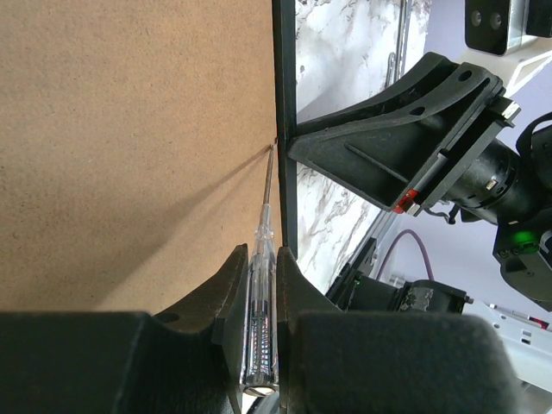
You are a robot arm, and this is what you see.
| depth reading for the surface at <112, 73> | 11 centimetres. |
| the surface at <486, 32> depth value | 21 centimetres. |
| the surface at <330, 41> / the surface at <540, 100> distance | 42 centimetres. |
